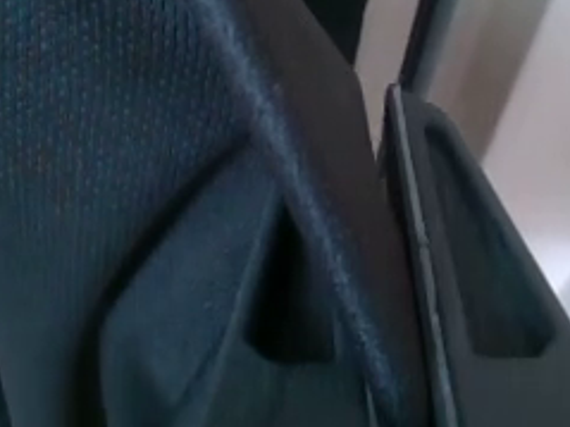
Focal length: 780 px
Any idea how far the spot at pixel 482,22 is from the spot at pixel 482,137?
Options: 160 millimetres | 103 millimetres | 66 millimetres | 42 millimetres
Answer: 103 millimetres
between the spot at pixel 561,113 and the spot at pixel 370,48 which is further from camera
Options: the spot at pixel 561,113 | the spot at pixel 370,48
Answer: the spot at pixel 370,48
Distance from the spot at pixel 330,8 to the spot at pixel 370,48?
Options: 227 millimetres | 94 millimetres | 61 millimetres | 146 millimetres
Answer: 94 millimetres
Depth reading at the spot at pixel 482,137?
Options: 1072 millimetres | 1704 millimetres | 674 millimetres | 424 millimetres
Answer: 674 millimetres
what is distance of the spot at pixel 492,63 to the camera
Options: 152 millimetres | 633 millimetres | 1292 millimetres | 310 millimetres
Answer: 633 millimetres
